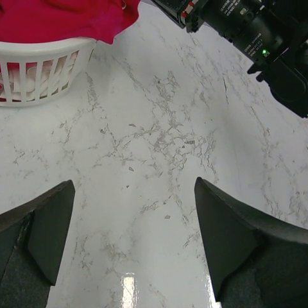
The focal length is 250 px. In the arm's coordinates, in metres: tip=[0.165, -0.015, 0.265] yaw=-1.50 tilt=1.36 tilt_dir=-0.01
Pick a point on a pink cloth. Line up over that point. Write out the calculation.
Pink cloth: pixel (29, 20)
Going straight down, the gripper lands at: (75, 243)
Error right in the picture ~ -0.108 m
Error up in the picture ~ 0.263 m
Picture right, in the arm's axes = (cos(yaw), sin(yaw)) = (cos(-1.50), sin(-1.50)) = (0.071, -0.997)
Picture up, in the arm's axes = (-sin(yaw), cos(yaw)) = (0.997, 0.071)
Move = error right * picture right + error up * picture up = -0.108 * (0.071, -0.997) + 0.263 * (0.997, 0.071) = (0.255, 0.126) m
Goal = tip + move = (0.165, -0.015) + (0.255, 0.126) = (0.420, 0.111) m
Distance to move = sqrt(0.255**2 + 0.126**2) = 0.284 m
Lined up already (within 0.02 m)? 0.284 >= 0.02, so no
